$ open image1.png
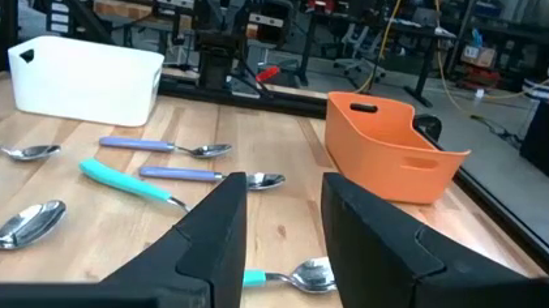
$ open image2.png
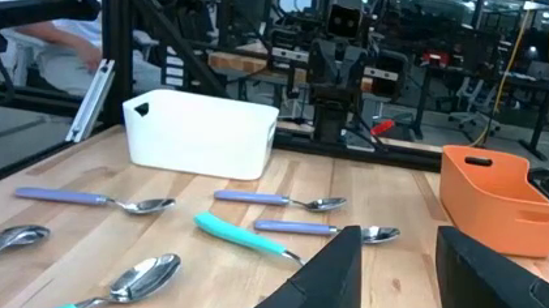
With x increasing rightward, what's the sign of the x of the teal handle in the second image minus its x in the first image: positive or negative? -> Positive
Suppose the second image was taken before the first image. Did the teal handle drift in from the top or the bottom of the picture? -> The bottom
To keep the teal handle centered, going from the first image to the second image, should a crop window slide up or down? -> Down
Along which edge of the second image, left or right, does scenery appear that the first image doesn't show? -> Left
